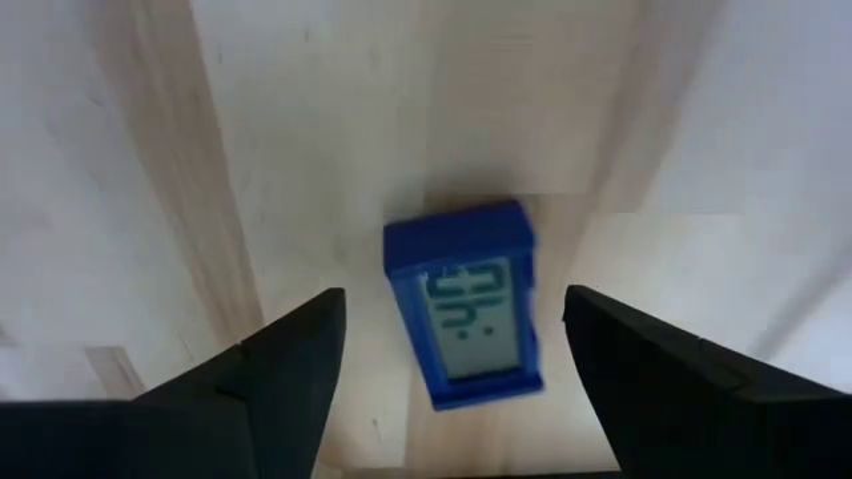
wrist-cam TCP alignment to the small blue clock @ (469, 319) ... Right 0.001 m; down 0.005 m.
